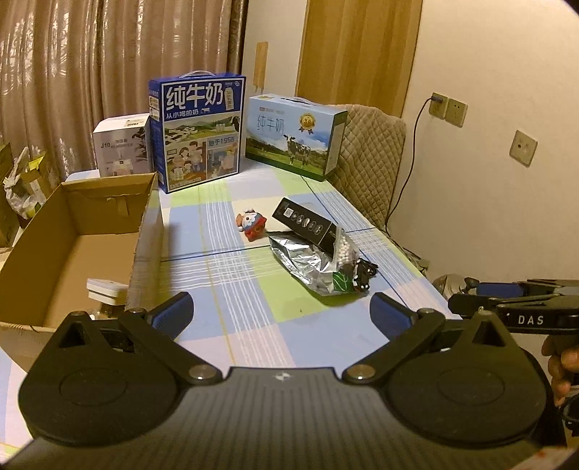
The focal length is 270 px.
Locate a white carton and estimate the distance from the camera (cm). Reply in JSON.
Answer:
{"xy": [121, 145], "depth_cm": 52.2}

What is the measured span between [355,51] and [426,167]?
529 mm

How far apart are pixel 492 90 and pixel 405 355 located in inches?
38.59

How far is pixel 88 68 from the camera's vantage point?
39.83 inches

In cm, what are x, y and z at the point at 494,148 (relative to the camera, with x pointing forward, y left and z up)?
(66.0, -69.8, 26.5)

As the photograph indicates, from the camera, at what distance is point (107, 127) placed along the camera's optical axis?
1.633ft

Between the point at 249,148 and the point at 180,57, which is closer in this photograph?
the point at 249,148

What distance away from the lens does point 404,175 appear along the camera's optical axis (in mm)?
1080

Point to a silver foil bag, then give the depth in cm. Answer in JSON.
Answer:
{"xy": [308, 262], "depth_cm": 44.6}

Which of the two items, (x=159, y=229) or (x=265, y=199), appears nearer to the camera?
(x=159, y=229)

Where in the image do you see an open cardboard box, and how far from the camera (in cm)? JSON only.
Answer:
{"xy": [141, 231], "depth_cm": 31.1}

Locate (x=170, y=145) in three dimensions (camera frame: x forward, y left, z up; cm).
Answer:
(56.9, 26.2, 19.5)

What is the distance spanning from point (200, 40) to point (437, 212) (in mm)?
1508

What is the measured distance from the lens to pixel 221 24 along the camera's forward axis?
45.60 inches

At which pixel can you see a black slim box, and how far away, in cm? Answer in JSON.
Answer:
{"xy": [308, 226], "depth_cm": 45.7}

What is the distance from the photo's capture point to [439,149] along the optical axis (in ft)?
2.906

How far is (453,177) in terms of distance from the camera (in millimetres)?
846

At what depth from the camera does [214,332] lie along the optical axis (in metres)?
0.354

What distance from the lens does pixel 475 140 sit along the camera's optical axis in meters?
0.723

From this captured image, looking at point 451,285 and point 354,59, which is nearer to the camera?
point 451,285

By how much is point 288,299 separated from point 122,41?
5.319ft
